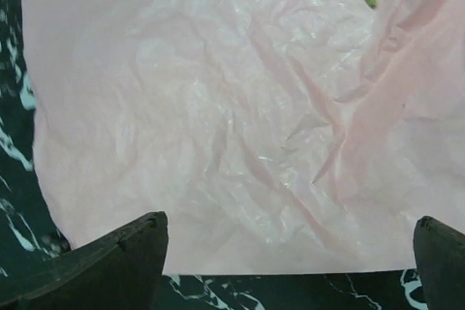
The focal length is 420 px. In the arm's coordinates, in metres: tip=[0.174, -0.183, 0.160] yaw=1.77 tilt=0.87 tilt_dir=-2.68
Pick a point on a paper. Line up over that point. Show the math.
Paper: at (278, 112)
Spot straight below the gripper: (354, 190)
Error right in the picture: about -0.054 m
Error up in the picture: about 0.054 m
Picture right, in the arm's axes = (cos(yaw), sin(yaw)) = (cos(1.77), sin(1.77)) = (-0.198, 0.980)
Picture up, in the arm's axes = (-sin(yaw), cos(yaw)) = (-0.980, -0.198)
Move = error right * picture right + error up * picture up = -0.054 * (-0.198, 0.980) + 0.054 * (-0.980, -0.198) = (-0.042, -0.064) m
New position = tip + move = (0.174, -0.183) + (-0.042, -0.064) = (0.132, -0.247) m
Length of the move = sqrt((-0.042)^2 + (-0.064)^2) = 0.077 m
Lined up to begin with (within 0.02 m)? 0.077 >= 0.02, so no
